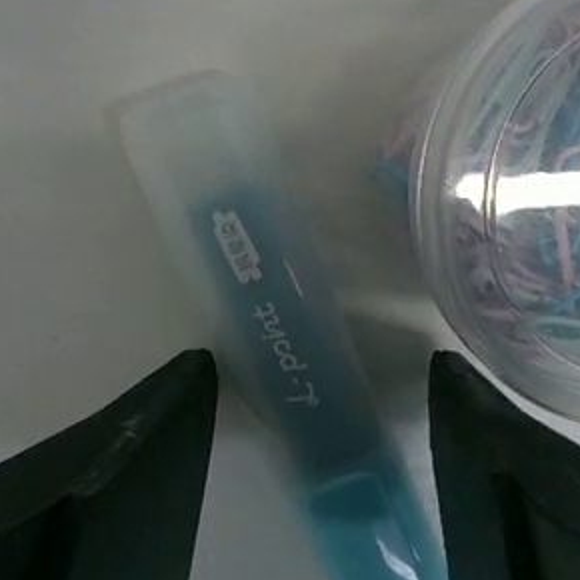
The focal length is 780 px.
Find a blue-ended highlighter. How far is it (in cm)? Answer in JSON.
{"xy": [195, 137], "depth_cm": 13.4}
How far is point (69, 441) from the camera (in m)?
0.10
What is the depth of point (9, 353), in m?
0.15
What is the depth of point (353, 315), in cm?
15.1
